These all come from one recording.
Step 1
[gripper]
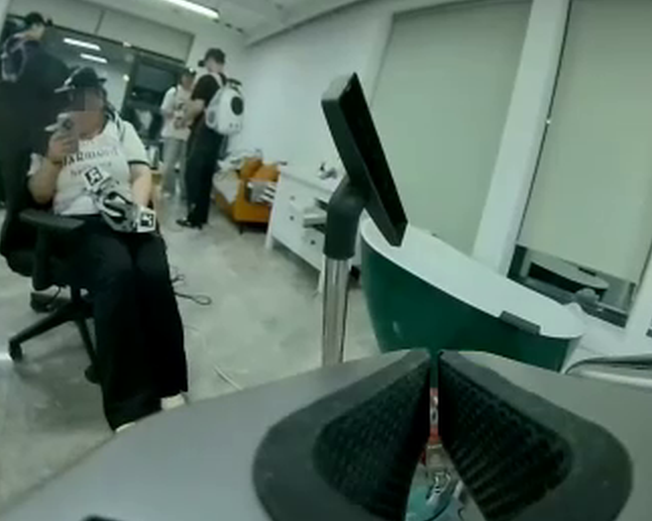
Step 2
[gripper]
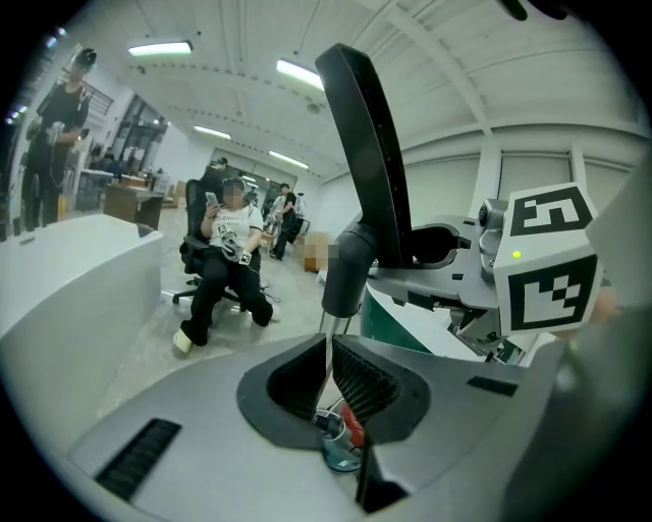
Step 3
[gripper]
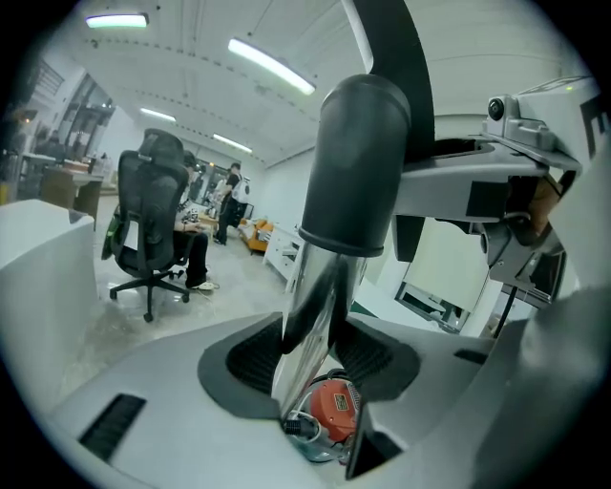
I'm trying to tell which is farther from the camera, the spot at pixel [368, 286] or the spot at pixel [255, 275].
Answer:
the spot at pixel [255, 275]
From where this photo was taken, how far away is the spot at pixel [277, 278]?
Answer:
approx. 2.19 metres
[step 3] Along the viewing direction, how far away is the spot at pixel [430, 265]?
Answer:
approx. 1.21 metres
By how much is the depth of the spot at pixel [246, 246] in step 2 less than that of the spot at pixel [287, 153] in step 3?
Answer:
2.76 metres
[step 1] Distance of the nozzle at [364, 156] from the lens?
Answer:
approx. 0.29 metres
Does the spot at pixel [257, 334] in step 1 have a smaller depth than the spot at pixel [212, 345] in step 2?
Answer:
no
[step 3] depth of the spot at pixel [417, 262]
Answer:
approx. 1.32 metres
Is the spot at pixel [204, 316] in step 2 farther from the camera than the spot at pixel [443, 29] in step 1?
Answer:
no
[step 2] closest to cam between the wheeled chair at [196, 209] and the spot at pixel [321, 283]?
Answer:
the wheeled chair at [196, 209]
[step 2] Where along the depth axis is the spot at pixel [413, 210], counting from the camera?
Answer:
approx. 2.08 metres
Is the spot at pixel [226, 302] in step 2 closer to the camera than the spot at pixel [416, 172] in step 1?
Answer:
yes
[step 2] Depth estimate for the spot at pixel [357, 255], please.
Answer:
approx. 0.12 metres
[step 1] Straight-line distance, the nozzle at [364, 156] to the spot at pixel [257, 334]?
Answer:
approx. 1.57 metres
